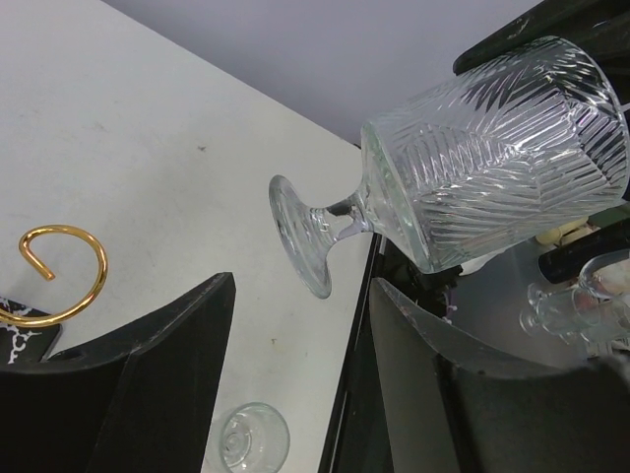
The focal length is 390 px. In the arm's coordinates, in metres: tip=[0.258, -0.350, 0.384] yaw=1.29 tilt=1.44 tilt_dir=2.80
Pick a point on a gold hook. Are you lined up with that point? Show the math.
Gold hook: at (31, 320)
Where the gripper would land if lowered straight down: (299, 285)
Offset right in the image ≈ -0.101 m
Offset up in the image ≈ -0.004 m
Image right, in the arm's axes = (cos(yaw), sin(yaw)) = (cos(1.29), sin(1.29)) = (0.277, 0.961)
Image up, in the arm's axes = (-sin(yaw), cos(yaw)) = (-0.961, 0.277)
Move = offset right × image right + offset up × image up = -0.101 × (0.277, 0.961) + (-0.004) × (-0.961, 0.277) = (-0.024, -0.098) m
Target = tip + move = (0.258, -0.350) + (-0.024, -0.098) = (0.234, -0.448) m
Length of the move = √((-0.024)² + (-0.098)²) = 0.101 m
Lined up (within 0.02 m)? 0.101 ≥ 0.02, so no
